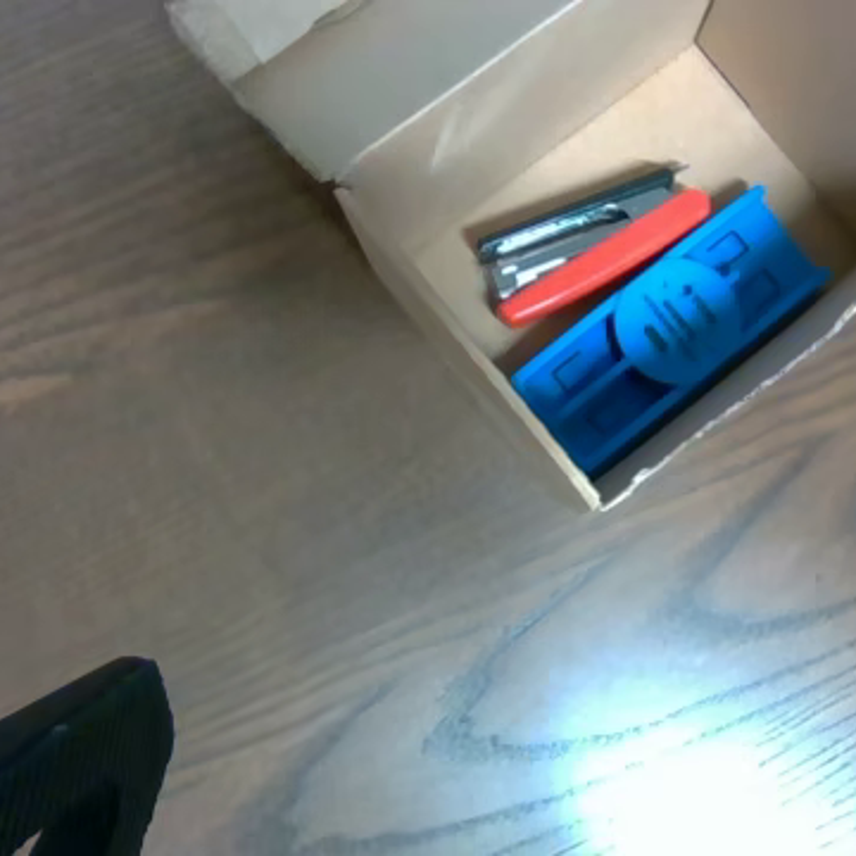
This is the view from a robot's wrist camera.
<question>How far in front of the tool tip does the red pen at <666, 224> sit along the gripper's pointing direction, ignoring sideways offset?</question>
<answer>about 26.6 centimetres</answer>
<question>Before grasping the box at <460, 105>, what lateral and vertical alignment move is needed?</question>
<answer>left: 1.9 centimetres and up: 5.6 centimetres</answer>
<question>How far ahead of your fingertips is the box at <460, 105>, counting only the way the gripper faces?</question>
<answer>about 21.3 centimetres</answer>
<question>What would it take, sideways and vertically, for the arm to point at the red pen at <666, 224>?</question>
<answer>right: 6.4 centimetres and up: 0.6 centimetres</answer>
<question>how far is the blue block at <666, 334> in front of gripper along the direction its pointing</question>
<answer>about 23.6 centimetres</answer>
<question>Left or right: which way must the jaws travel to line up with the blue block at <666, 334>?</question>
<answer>right</answer>
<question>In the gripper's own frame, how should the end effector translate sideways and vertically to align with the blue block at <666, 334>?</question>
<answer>right: 6.2 centimetres and down: 3.3 centimetres</answer>
